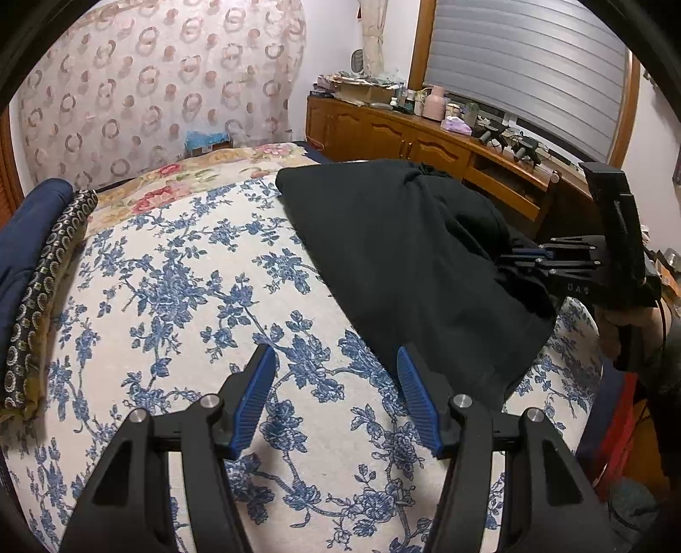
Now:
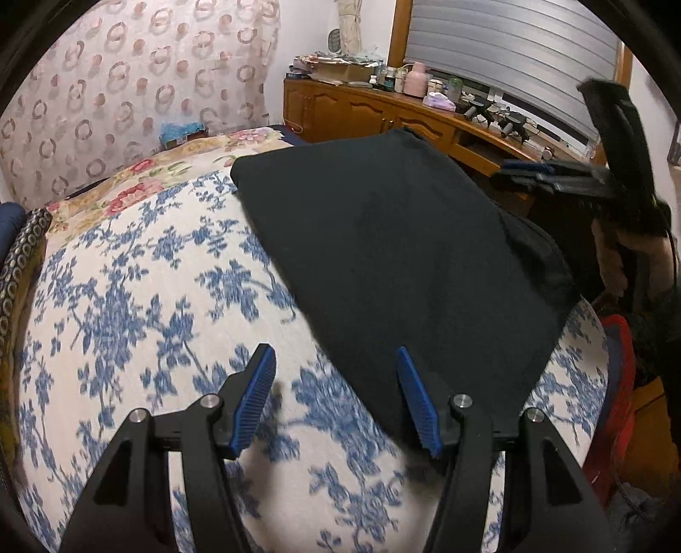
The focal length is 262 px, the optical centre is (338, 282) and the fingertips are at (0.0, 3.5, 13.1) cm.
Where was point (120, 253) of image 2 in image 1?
[175, 236]
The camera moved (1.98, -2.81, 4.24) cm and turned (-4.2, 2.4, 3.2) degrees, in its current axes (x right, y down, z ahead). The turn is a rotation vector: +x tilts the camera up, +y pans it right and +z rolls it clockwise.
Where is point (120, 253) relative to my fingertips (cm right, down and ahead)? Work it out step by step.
Same point in image 1: (175, 236)
Lens distortion: too large to triangulate
Estimated depth ≈ 18.0 cm
Right of the camera ≈ -20.3 cm
Down from the camera ≈ -2.7 cm
Offset = (right, down, depth) − fingertips = (-20.3, -2.7, 18.0) − (0.0, 3.5, 13.1) = (-20.3, -6.2, 4.9) cm
Between the fingers? no
